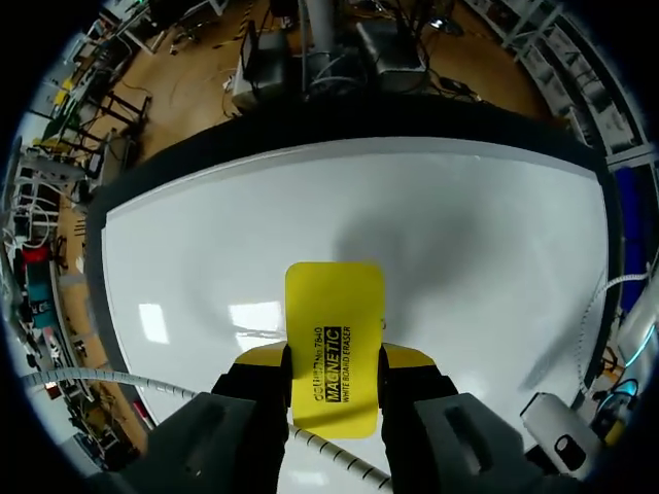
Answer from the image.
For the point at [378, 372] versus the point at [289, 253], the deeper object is the point at [289, 253].
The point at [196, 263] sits 179 mm from the camera.
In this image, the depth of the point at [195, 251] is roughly 179 mm.
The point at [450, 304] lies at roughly 168 mm from the camera.
